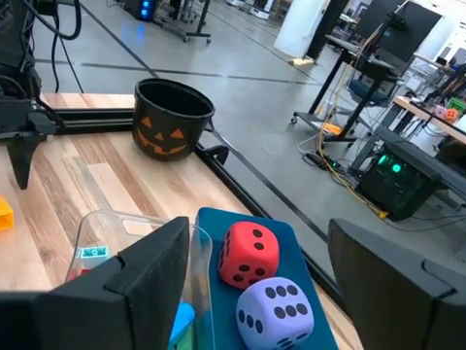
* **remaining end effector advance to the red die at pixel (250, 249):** 12.5 in
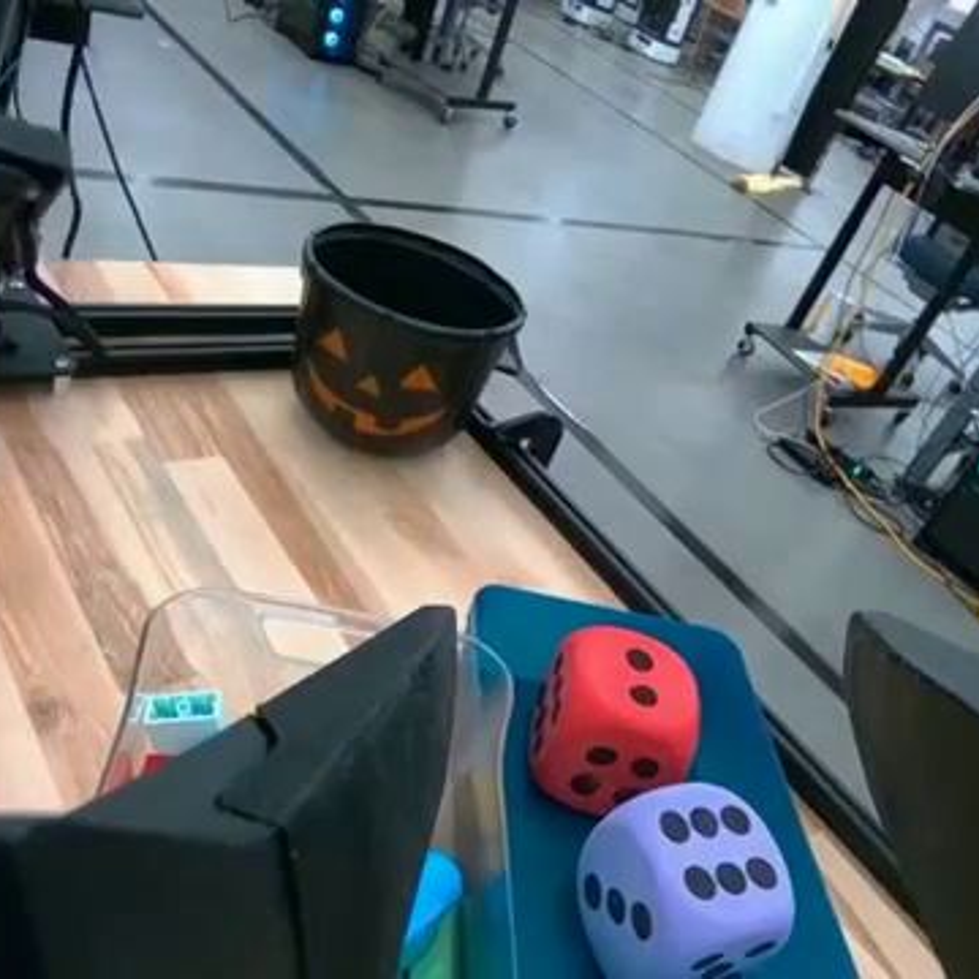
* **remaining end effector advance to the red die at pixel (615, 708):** 12.4 in
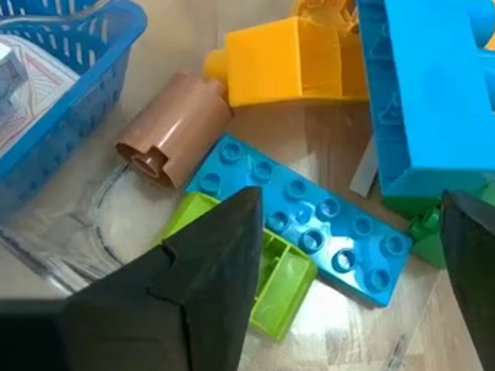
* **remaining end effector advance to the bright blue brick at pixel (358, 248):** 2.9 in
